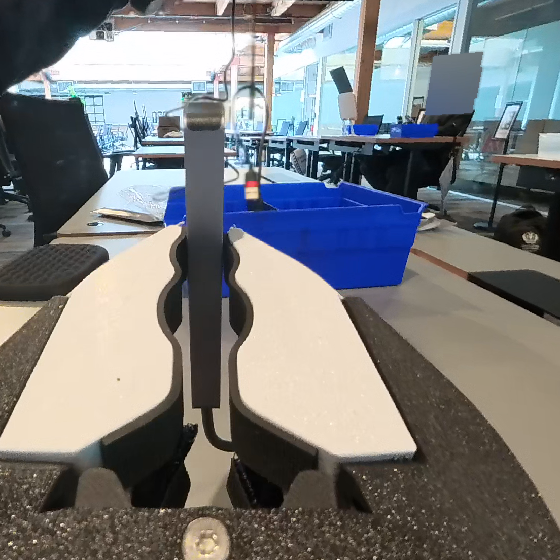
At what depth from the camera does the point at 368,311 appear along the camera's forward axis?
9.6cm

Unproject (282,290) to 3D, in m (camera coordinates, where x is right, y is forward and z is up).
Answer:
(-0.001, 0.099, -0.002)

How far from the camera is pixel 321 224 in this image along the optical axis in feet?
1.532

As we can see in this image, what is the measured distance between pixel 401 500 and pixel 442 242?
28.73 inches

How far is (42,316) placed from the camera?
0.265ft

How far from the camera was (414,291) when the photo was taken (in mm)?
524

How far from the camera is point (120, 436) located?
62 millimetres

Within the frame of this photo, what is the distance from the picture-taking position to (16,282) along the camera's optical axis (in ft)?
1.417

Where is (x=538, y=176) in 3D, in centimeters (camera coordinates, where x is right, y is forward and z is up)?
(113.7, 208.9, 48.4)

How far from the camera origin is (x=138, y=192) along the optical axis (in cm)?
114.4

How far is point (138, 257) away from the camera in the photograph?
0.337ft

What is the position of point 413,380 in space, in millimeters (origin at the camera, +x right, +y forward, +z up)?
(23, 81, -18)

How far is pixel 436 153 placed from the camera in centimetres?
357.2
